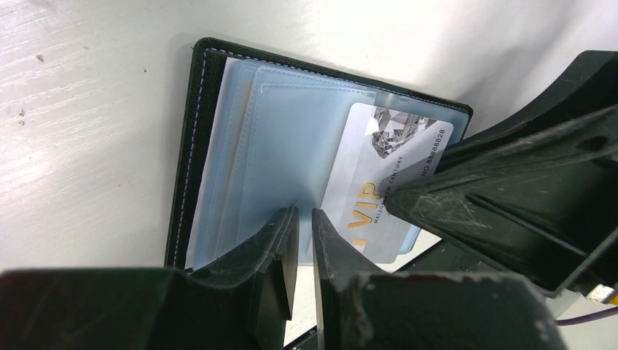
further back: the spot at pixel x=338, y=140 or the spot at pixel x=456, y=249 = spot at pixel x=456, y=249
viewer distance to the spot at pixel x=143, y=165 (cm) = 11.4
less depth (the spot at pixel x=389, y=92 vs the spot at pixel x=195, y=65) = spot at pixel x=195, y=65
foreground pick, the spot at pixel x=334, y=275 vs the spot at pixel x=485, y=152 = spot at pixel x=334, y=275
